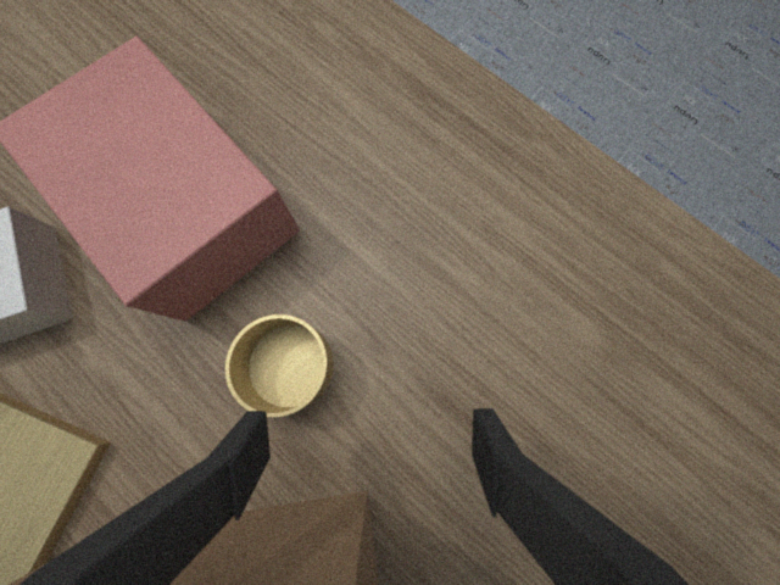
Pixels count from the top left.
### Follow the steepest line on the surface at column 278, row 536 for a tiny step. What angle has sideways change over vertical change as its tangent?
about 0 degrees

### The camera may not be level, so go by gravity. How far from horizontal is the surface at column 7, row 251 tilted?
about 0 degrees

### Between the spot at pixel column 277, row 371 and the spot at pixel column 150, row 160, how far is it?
about 5 in

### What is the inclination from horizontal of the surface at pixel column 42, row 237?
about 90 degrees

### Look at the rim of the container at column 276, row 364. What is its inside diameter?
about 2 in

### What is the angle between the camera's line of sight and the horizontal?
about 77 degrees

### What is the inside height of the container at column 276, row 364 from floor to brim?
about 1 in

